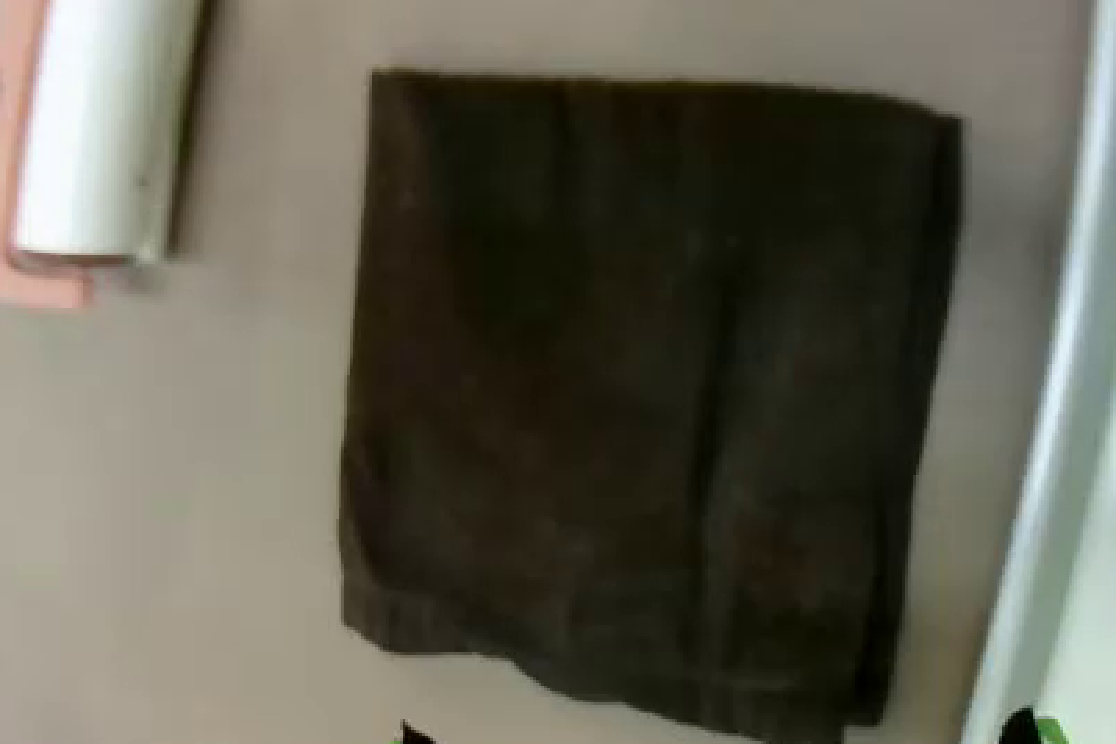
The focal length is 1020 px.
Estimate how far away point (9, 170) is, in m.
0.264
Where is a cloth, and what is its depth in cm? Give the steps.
Position in the image: (648, 334)
Endpoints: (619, 701), (671, 84)
Size in pixels = √((671 - 619)² + (701 - 84)²) = 619 px
Actual size ≈ 15.9 cm
Distance = focal length · actual size / size in pixels = 1020 · 15.9 / 619 = 26.2 cm
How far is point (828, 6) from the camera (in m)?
0.231
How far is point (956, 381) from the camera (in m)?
0.233
